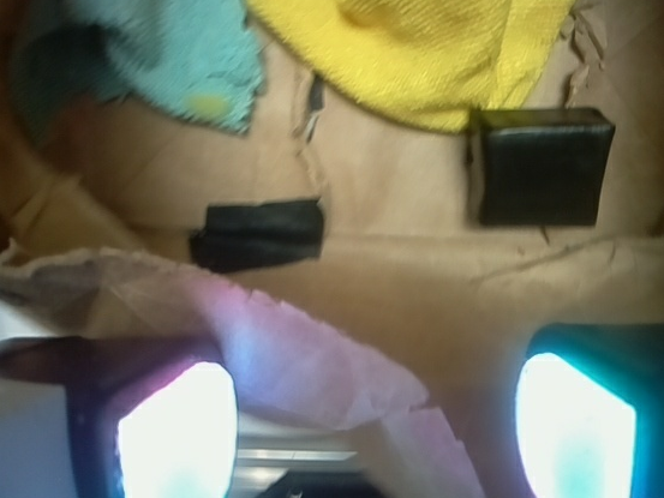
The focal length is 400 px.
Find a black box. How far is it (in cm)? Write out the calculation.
Pixel: (544, 165)
Endpoints: (467, 168), (605, 166)
Size in the image = √((605 − 467)² + (168 − 166)²) = 138 px
Actual size ≈ 4.7 cm
Depth = focal length × actual size ÷ size in the image = 400 × 4.7 ÷ 138 = 13.6 cm
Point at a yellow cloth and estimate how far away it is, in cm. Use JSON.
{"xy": [406, 13], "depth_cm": 11.9}
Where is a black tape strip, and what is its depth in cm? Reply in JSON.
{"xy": [256, 233], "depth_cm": 15.5}
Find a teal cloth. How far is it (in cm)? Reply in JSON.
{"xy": [167, 37], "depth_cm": 13.6}
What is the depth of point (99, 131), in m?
0.145
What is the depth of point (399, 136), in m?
0.156
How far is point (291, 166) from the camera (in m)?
0.152
